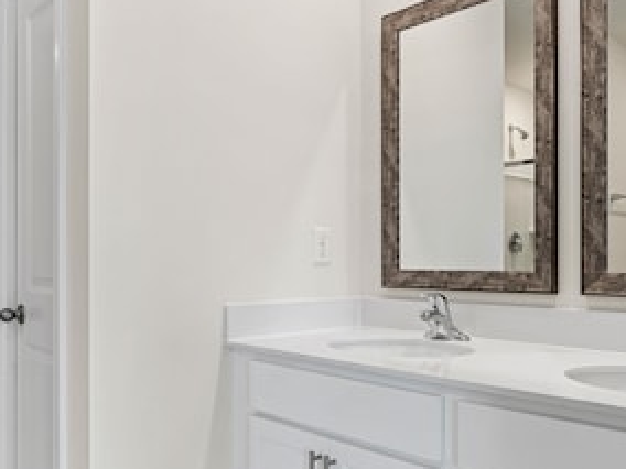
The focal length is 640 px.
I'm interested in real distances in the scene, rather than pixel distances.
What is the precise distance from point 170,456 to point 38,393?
24.9 inches

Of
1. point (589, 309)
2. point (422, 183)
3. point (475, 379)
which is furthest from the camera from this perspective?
point (422, 183)

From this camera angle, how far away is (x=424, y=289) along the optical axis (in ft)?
6.73

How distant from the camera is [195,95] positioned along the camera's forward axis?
1.80 m

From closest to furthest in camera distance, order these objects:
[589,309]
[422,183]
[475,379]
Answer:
[475,379]
[589,309]
[422,183]

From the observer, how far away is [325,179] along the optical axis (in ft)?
7.04

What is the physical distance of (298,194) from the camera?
6.76 feet

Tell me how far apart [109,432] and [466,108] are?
138 centimetres

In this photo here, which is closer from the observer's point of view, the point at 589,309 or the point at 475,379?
the point at 475,379

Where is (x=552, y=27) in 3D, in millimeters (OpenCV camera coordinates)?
(653, -561, 1740)

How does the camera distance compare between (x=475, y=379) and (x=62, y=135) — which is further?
(x=62, y=135)

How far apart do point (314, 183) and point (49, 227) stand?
858 millimetres

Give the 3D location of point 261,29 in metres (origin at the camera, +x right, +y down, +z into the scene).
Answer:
(-0.15, -0.62, 1.98)

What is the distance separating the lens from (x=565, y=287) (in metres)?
1.71

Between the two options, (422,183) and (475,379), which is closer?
(475,379)

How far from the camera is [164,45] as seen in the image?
1.75 metres

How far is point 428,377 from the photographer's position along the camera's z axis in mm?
1294

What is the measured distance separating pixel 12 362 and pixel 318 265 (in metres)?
1.12

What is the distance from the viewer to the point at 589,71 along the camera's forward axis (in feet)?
5.43

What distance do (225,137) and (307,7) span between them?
0.57m

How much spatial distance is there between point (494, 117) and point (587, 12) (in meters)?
0.37

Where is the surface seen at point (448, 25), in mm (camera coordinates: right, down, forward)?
(432, -657, 2032)

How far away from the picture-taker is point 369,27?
227 centimetres
